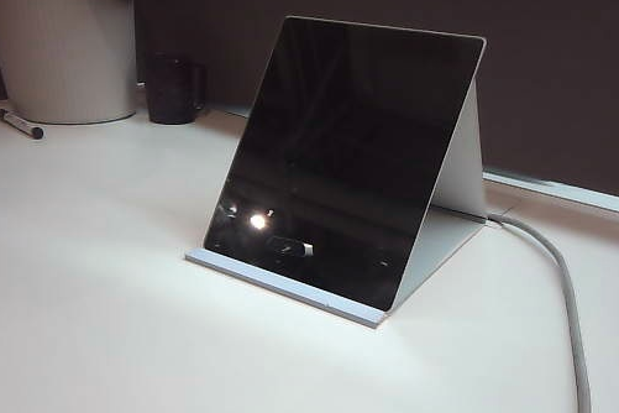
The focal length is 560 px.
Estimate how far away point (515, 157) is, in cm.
72.0
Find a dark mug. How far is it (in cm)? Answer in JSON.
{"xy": [174, 87], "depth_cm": 88.2}
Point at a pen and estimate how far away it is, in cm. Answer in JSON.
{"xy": [20, 125], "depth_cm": 79.7}
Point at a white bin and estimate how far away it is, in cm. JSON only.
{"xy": [61, 55], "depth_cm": 79.2}
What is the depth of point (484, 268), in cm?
52.8
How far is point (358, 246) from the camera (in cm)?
46.0
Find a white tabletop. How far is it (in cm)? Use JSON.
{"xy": [109, 375], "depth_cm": 35.9}
